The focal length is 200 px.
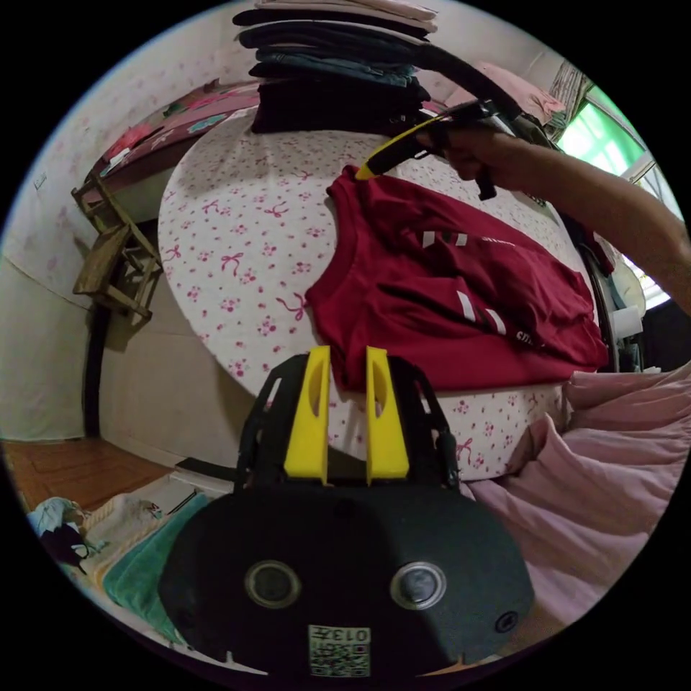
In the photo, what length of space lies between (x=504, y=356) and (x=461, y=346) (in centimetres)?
7.6

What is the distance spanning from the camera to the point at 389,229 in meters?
0.217

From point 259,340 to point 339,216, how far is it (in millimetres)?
167

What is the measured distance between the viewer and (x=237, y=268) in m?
0.189

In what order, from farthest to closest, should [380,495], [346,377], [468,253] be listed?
[468,253] > [346,377] > [380,495]

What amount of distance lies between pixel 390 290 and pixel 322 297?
2.72 inches

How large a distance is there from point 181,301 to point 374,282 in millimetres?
210

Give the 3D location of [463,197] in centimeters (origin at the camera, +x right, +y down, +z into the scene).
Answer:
(22.4, -29.5, 28.6)

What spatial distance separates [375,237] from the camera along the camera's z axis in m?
0.218

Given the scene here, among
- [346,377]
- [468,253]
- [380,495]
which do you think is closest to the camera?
[380,495]

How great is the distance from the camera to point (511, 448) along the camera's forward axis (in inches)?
7.80

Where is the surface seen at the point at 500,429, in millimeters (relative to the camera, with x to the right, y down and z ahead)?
(192, 99, 201)

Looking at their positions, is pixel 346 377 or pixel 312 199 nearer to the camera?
pixel 346 377

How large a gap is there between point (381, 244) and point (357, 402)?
0.582ft

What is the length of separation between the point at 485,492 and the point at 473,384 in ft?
0.438

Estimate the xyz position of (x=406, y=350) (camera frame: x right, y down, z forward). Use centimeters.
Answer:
(5.6, 0.0, 19.0)

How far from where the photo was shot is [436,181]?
28.3 cm

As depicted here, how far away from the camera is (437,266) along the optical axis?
0.218 m

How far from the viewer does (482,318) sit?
0.202 m

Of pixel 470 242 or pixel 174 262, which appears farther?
pixel 470 242

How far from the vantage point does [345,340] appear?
0.182 meters

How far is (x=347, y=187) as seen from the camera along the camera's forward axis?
8.55 inches
